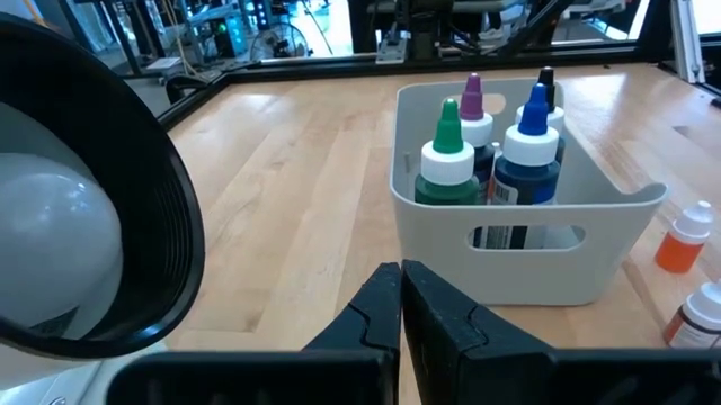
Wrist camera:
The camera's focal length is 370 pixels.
What's the depth of the surface at (126,68) in this frame? Use a full sentence. Answer: The surface at (126,68) sits 368.7 cm from the camera.
please estimate depth for the tray @ (507,225)
Use a full sentence. Answer: The z-distance from the camera to the tray @ (507,225) is 18.5 cm.
In this picture, how far from the camera is the surface at (410,257)? Use a full sentence. Answer: In this image, the depth of the surface at (410,257) is roughly 21.5 cm.
Which is further off, the surface at (285,108) or the surface at (216,24)? Use a full sentence. Answer: Checking the surface at (285,108) against the surface at (216,24), the farther from the camera turns out to be the surface at (216,24).
how far away is the surface at (140,55) from the camera in this shot
Use a full sentence. Answer: From the viewpoint of this photo, the surface at (140,55) is 356.7 cm away.
Can you tell me which is farther away, the surface at (23,45) or the surface at (471,261)? Use a full sentence. Answer: Comparing the surface at (471,261) and the surface at (23,45), the more distant object is the surface at (471,261).
What is the distance between the tray @ (507,225) and the surface at (140,55), measured point to point? Use a full sentence. Answer: The real-world distance between the tray @ (507,225) and the surface at (140,55) is approximately 434.3 cm.
Please give distance of the surface at (216,24) from the surface at (126,68). Use a full sentence. Answer: A string stretched from the surface at (216,24) to the surface at (126,68) would measure 102.1 cm.
